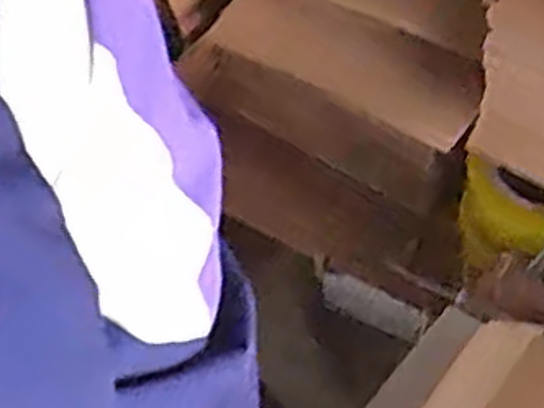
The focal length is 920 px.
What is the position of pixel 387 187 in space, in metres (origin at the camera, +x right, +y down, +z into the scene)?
(0.108, -0.015, 0.843)

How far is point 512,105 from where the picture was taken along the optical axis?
65.8cm

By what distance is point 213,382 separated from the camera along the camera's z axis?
327mm

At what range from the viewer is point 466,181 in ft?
2.52

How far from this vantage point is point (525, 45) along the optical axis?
0.63 m

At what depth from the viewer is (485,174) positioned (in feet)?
2.48

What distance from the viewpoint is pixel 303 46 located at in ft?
2.82

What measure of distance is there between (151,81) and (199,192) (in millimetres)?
47

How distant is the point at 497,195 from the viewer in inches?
29.78

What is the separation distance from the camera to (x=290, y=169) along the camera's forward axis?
0.91 m

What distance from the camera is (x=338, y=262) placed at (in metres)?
0.90

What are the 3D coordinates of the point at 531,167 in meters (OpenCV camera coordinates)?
(0.192, -0.026, 0.658)

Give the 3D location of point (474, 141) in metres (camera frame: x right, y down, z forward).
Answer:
(0.155, -0.048, 0.689)
